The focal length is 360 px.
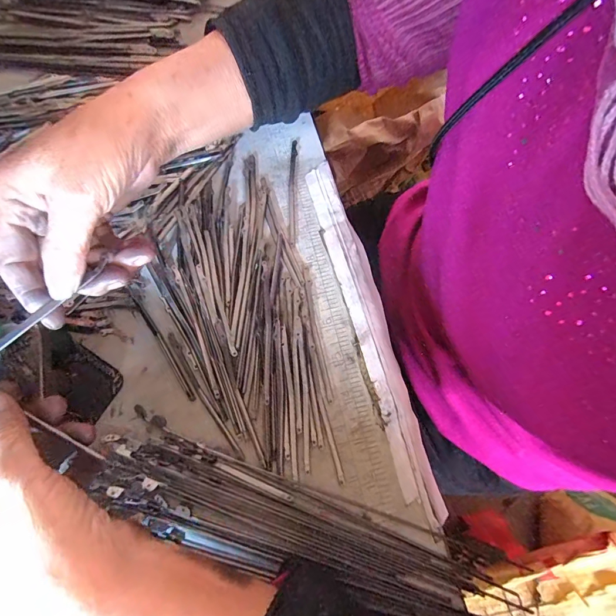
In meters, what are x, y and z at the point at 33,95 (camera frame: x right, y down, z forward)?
(-0.243, -0.188, 0.322)

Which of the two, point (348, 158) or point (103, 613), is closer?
point (103, 613)

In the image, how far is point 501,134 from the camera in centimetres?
20.9

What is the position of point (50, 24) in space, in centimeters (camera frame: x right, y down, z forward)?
(-24.8, -27.2, 34.9)

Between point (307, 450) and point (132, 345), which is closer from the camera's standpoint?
point (307, 450)

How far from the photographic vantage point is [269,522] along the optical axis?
8.46 inches

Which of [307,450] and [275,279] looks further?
[275,279]

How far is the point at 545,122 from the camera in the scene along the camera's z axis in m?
0.19

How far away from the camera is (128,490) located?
220mm

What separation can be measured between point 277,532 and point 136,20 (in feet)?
1.50

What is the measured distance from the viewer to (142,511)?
21.7 cm

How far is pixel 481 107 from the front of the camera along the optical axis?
8.22 inches

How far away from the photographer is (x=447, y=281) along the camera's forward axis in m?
0.26

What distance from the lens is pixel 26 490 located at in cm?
14.2

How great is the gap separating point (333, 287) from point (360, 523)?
0.492 ft

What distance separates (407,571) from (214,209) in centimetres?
26.9

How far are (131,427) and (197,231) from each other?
14.4 centimetres

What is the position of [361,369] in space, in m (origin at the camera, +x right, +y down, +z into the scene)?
(0.036, 0.041, 0.240)

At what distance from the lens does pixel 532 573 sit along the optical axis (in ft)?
1.19

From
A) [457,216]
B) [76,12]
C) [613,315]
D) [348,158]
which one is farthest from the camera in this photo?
[348,158]

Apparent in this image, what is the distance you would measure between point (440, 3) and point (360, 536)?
327 millimetres

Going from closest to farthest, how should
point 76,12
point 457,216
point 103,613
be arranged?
1. point 103,613
2. point 457,216
3. point 76,12

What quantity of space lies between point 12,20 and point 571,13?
0.47 m
